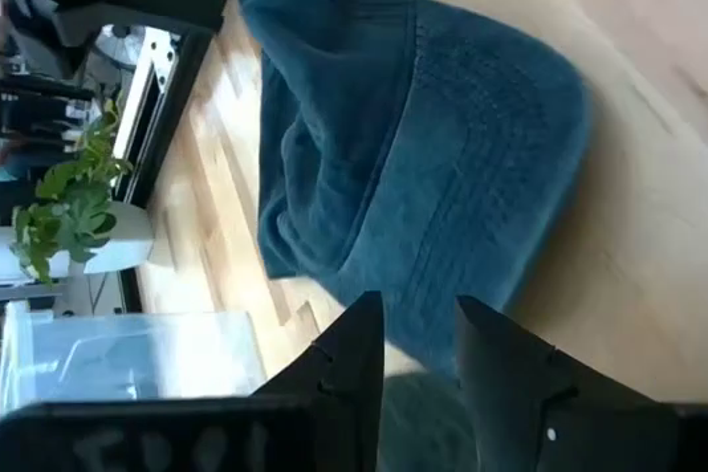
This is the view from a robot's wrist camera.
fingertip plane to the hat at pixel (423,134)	7.4 cm
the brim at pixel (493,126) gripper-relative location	right: 2.8 cm, up: 4.1 cm and forward: 5.8 cm
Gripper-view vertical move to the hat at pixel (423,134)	up
